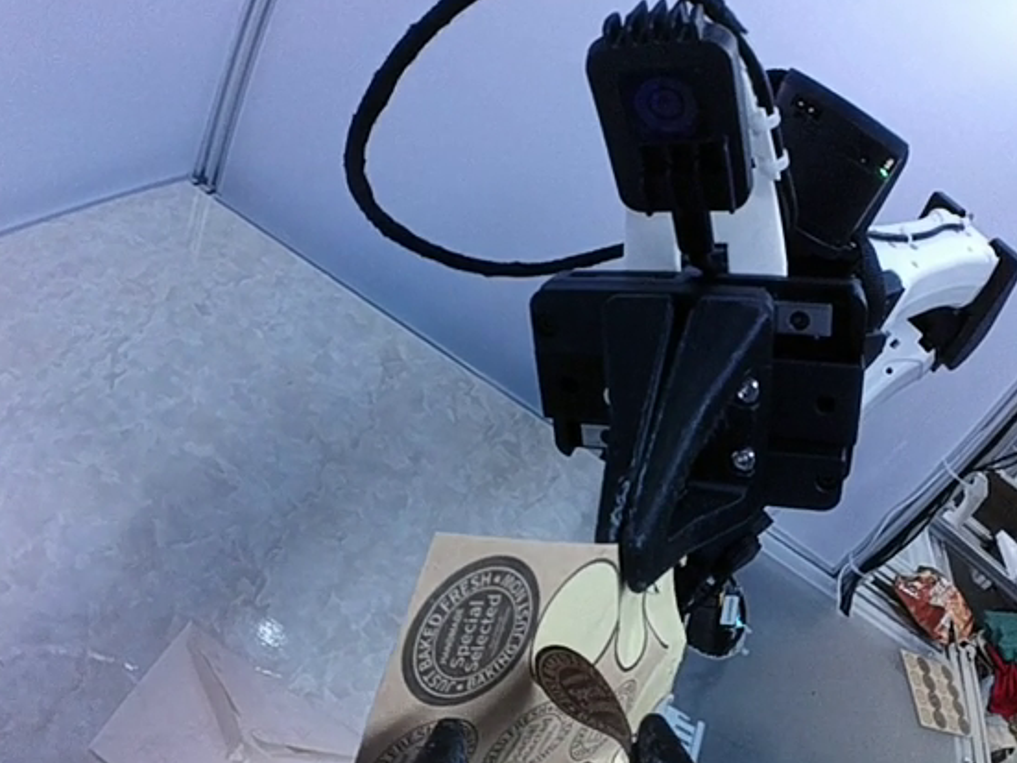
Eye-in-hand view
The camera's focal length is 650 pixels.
- The small brown sticker at (x=473, y=629) — how wide is it in reality? In millimetres, please. Leave out the unit.
= 18
- Out of the paper at (x=231, y=750) and the small brown sticker at (x=473, y=629), which one is the farther away?
= paper
- So how far is the paper at (x=231, y=750) from the small brown sticker at (x=473, y=629)? In millimetres, please. Leave out the unit.
= 320
